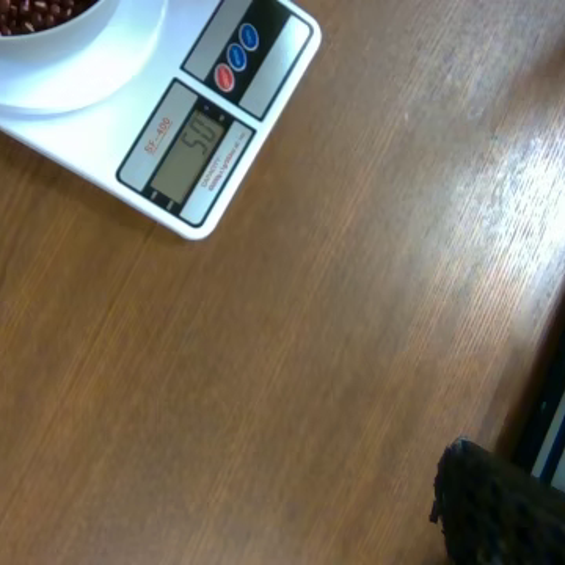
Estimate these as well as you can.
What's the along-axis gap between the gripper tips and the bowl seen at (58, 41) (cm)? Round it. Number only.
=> 19
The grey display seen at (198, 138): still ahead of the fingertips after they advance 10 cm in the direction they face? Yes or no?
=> yes
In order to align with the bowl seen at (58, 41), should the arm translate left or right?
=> left
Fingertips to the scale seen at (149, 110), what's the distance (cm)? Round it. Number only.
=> 23
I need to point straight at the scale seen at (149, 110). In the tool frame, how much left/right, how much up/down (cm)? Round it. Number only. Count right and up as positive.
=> -3, 3
